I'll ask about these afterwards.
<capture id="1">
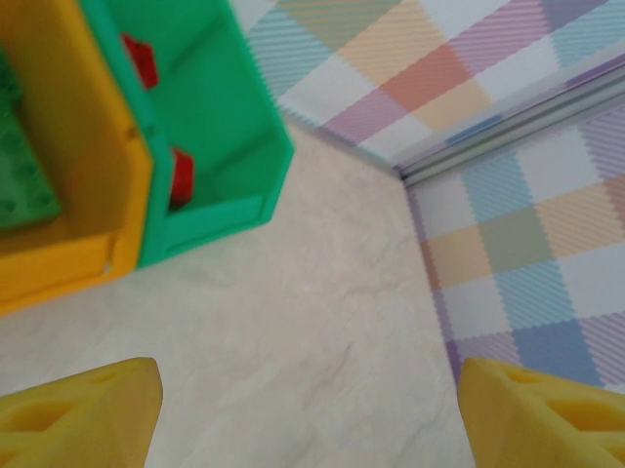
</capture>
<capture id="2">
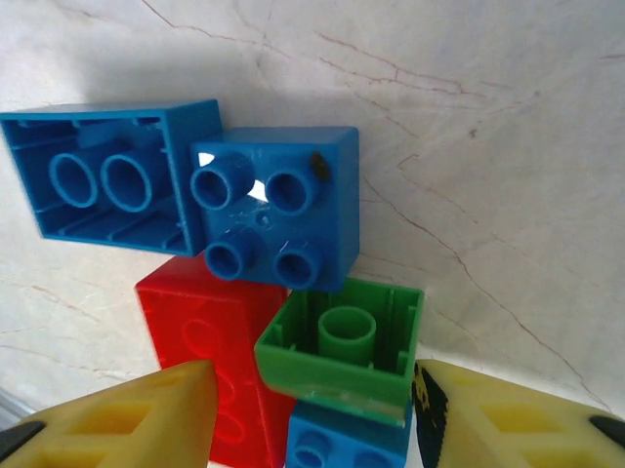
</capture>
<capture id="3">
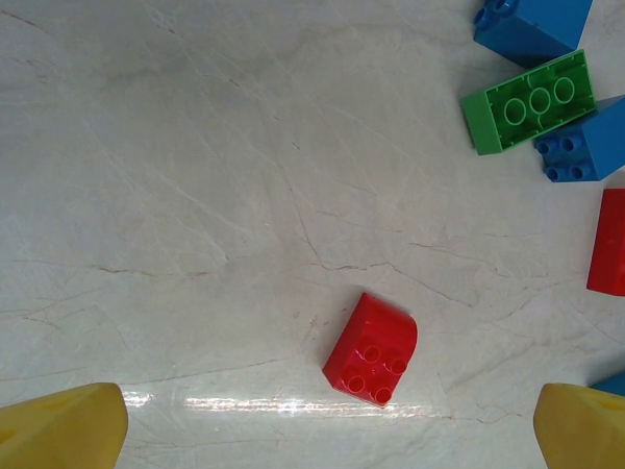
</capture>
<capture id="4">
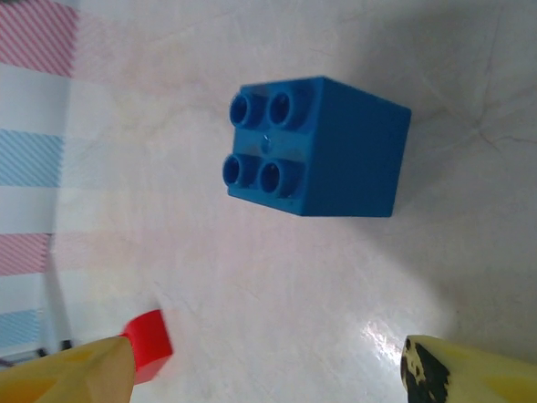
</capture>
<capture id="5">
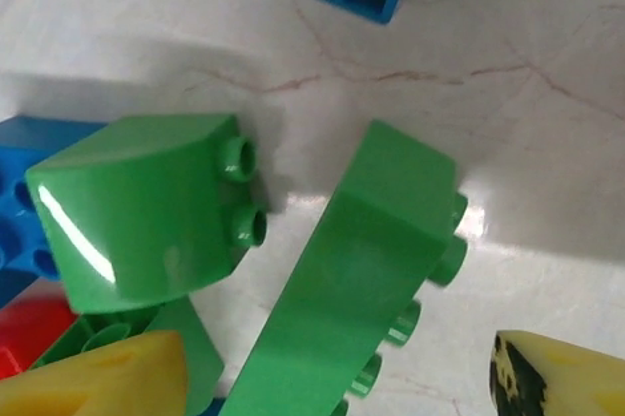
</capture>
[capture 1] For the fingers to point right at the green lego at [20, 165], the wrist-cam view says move up.
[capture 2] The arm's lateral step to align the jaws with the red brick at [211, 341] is 26 mm to the left.
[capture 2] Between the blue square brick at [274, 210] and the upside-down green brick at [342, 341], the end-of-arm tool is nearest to the upside-down green brick.
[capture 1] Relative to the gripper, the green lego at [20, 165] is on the left.
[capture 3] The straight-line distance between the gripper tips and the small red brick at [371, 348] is 107 mm.
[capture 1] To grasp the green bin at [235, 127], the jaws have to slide left.
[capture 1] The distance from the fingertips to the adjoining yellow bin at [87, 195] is 158 mm.
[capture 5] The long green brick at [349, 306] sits 11 mm from the gripper's fingertips.
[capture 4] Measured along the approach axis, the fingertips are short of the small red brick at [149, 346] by 98 mm.
